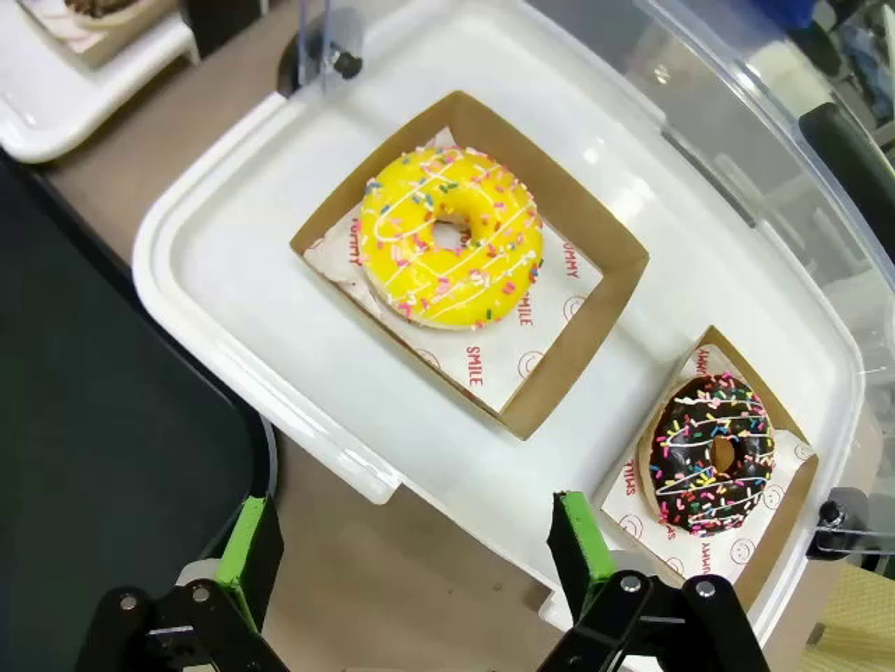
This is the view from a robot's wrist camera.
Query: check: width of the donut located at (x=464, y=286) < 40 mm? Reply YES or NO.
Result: NO.
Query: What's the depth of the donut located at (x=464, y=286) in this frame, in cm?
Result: 23.0 cm.
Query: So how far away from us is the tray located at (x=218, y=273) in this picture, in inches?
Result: 9.3 in.
